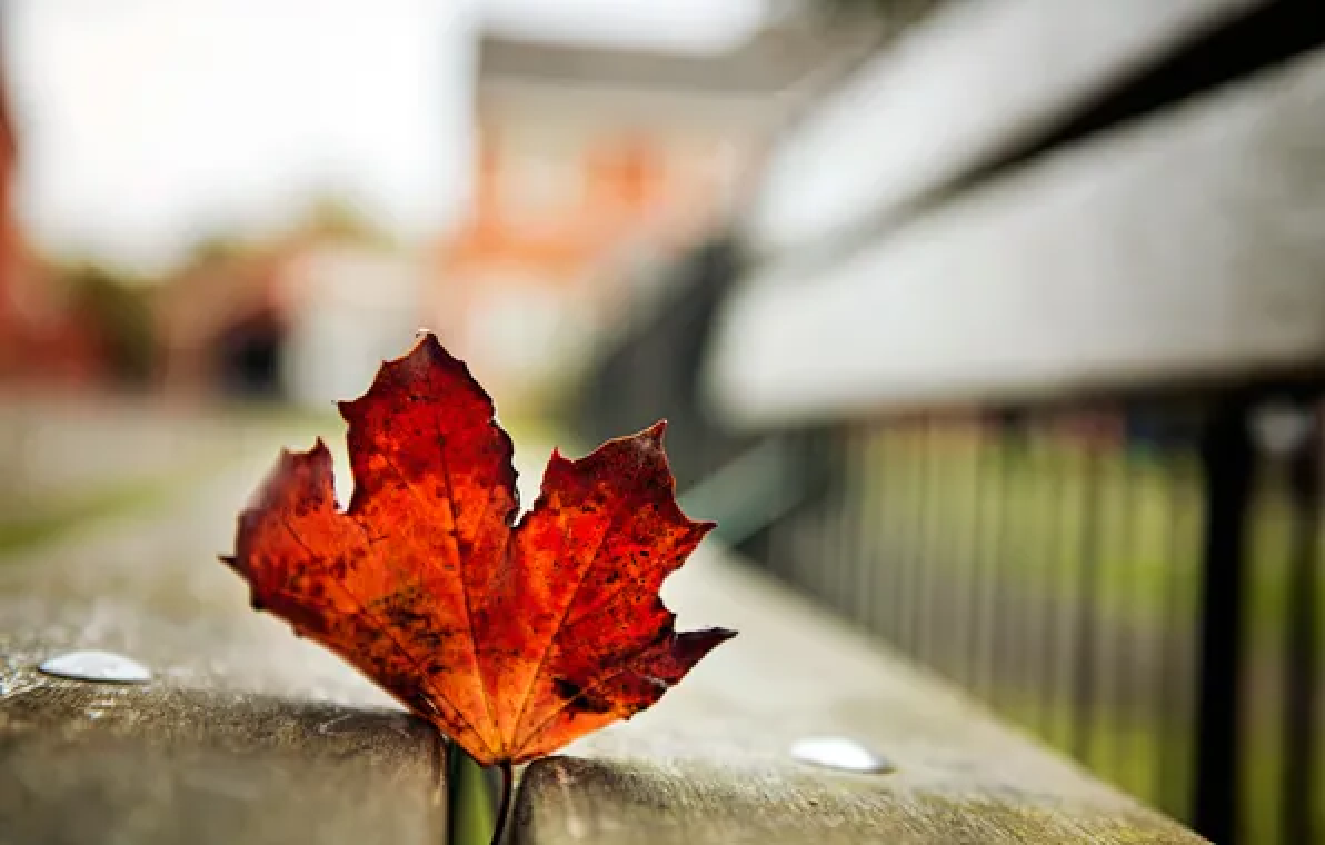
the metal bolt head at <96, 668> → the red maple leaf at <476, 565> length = 7.4 cm
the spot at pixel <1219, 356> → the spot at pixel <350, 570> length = 17.6 cm
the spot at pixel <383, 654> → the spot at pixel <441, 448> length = 4.0 cm
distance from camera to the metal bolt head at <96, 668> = 32.9 cm
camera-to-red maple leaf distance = 32.5 cm
